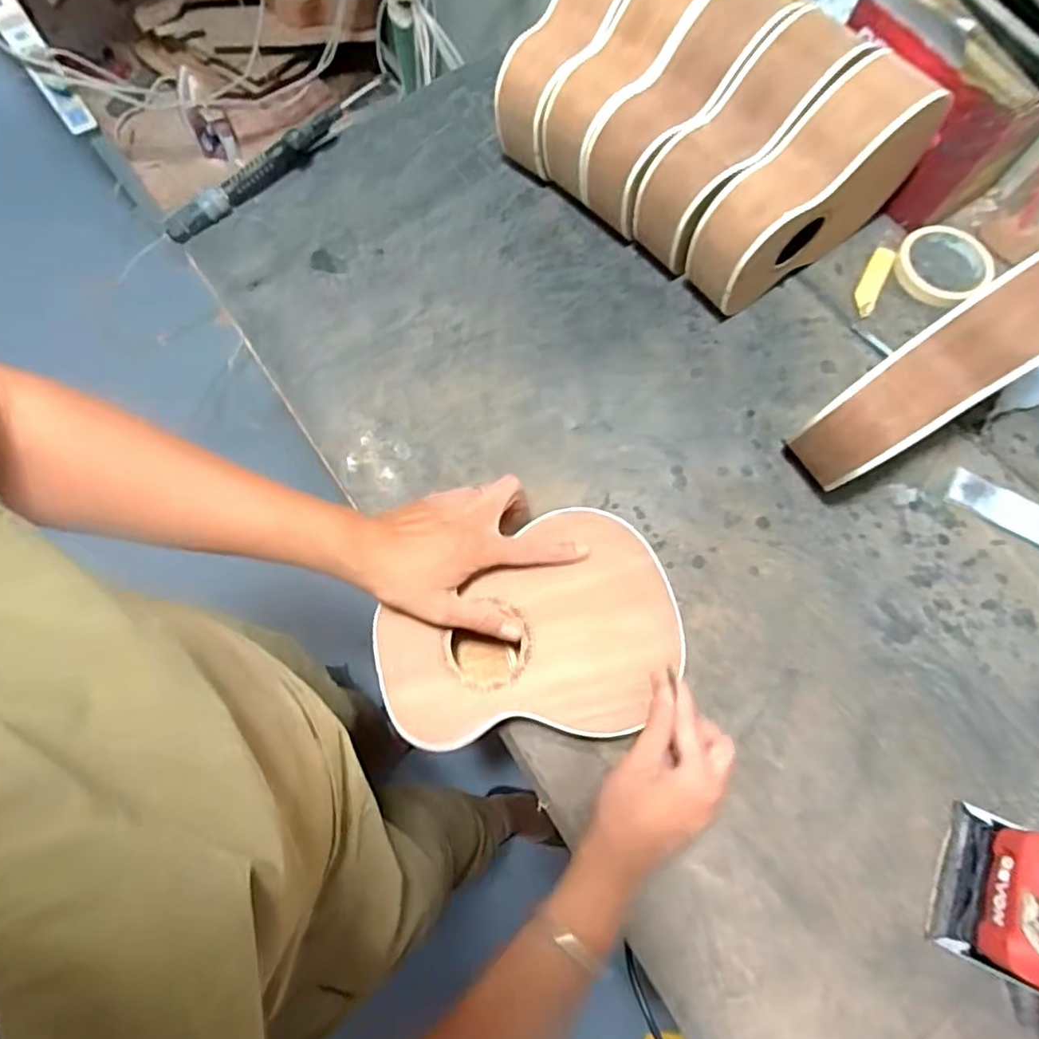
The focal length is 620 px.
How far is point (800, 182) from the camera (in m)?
0.559
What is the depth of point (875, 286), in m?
0.666
